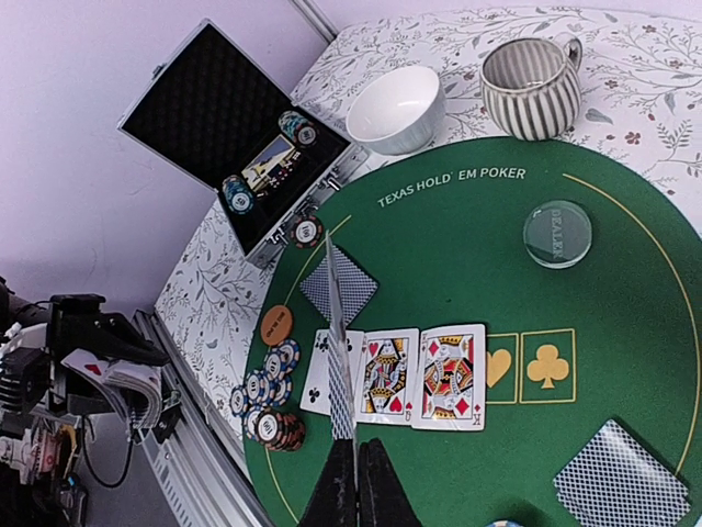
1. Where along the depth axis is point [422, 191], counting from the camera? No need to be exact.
388 mm.
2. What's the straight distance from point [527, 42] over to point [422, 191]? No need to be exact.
193 mm.
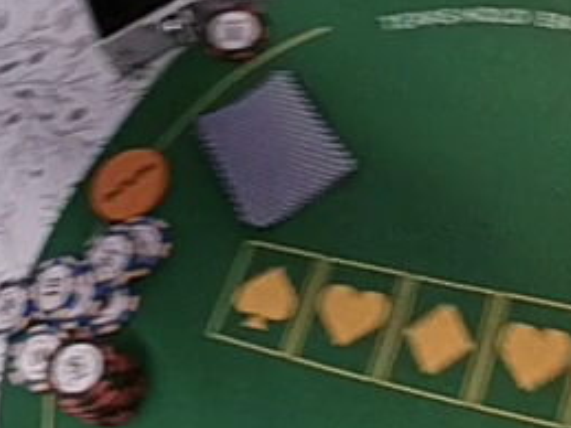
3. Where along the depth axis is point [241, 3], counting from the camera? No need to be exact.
460 mm.
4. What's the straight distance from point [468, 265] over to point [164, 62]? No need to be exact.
248 mm.
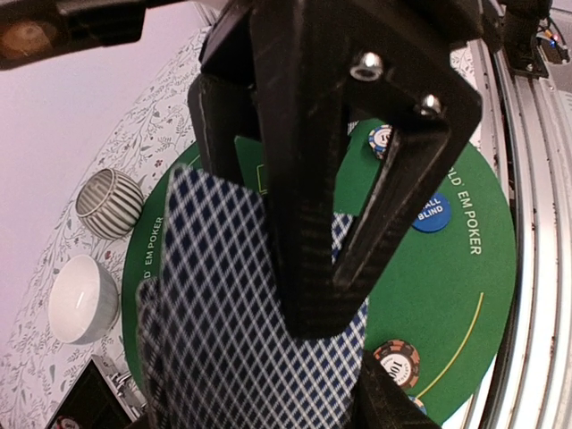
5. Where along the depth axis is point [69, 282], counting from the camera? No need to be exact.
340 mm.
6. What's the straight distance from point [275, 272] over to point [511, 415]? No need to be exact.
274 mm.
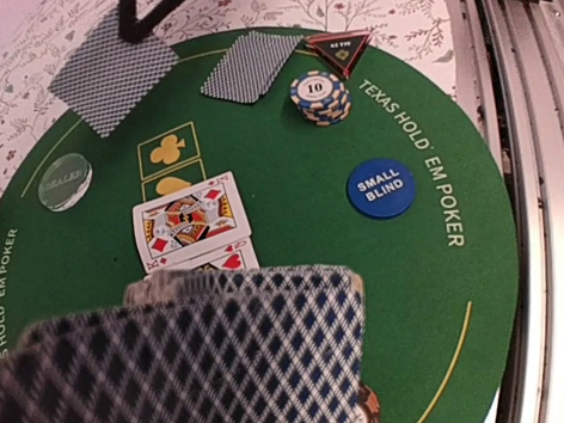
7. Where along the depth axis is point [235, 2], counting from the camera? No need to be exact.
437 mm.
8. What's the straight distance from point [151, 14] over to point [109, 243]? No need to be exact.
179 mm.
